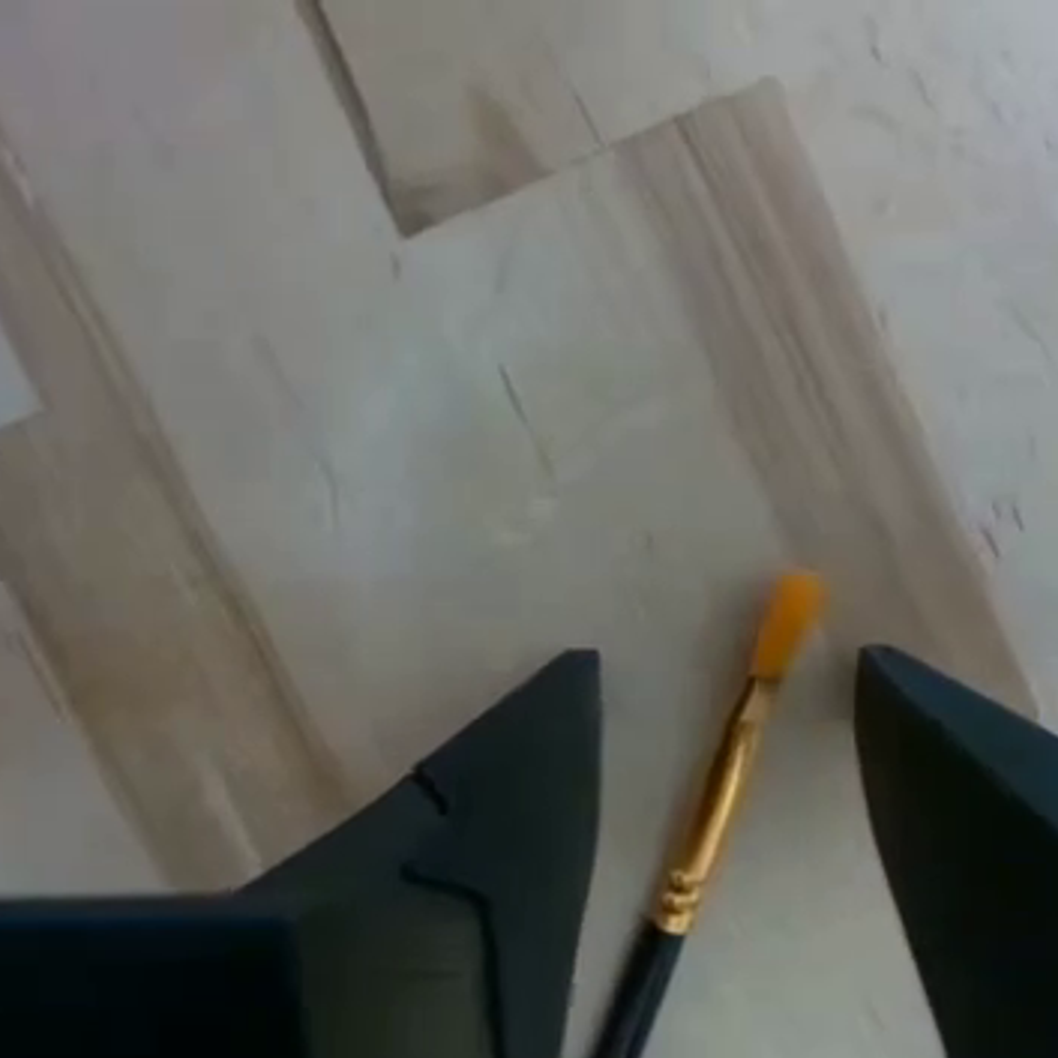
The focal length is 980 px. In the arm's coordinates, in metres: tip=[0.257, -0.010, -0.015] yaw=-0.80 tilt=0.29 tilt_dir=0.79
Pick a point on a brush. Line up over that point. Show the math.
Brush: pixel (723, 771)
Where the gripper would land: (751, 695)
Gap right in the picture ≈ -0.003 m
Gap up in the picture ≈ -0.009 m
Picture right, in the arm's axes = (cos(yaw), sin(yaw)) = (cos(-0.80), sin(-0.80)) = (0.697, -0.717)
Picture up, in the arm's axes = (-sin(yaw), cos(yaw)) = (0.717, 0.697)
Move = gap right × picture right + gap up × picture up = -0.003 × (0.697, -0.717) + (-0.009) × (0.717, 0.697) = (-0.009, -0.004) m
New position = tip + move = (0.257, -0.010) + (-0.009, -0.004) = (0.248, -0.014) m
Distance to move = √((-0.009)² + (-0.004)²) = 0.010 m
Already lined up (within 0.02 m)? 0.010 < 0.02, so yes
